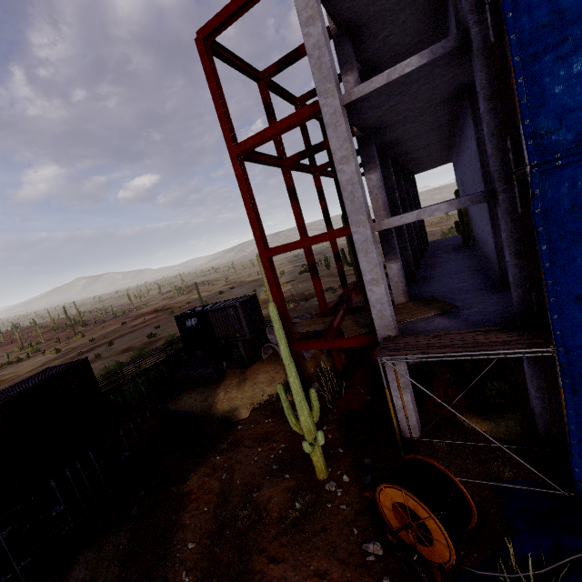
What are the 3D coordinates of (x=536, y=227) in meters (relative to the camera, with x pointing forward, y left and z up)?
(6.08, -5.14, 1.32)

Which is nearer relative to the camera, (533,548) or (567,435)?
(533,548)

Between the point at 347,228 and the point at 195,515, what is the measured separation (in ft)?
36.2

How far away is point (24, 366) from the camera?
2530 inches

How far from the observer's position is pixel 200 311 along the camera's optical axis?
20.9 meters

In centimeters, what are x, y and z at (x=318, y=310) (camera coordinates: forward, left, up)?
(2970, -283, -200)

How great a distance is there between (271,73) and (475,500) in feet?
57.9

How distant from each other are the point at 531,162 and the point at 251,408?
1507 cm

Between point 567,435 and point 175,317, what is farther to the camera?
point 175,317

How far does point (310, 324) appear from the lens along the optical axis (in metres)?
13.9

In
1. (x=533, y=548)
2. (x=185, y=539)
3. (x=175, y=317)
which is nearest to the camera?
(x=533, y=548)

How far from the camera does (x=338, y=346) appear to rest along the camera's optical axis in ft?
36.4

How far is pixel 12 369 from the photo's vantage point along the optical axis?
63.7m

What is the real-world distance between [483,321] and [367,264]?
413cm

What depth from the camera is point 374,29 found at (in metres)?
12.3

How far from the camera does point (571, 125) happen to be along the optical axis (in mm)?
5461

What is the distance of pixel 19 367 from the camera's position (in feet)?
208

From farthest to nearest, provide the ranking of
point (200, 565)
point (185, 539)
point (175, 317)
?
point (175, 317) → point (185, 539) → point (200, 565)

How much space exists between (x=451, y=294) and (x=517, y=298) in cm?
505

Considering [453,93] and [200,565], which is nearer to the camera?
[200,565]

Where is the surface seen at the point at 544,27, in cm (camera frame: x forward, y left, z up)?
(529, -460, 478)

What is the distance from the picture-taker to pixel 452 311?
36.0 ft

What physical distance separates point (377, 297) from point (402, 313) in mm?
2565
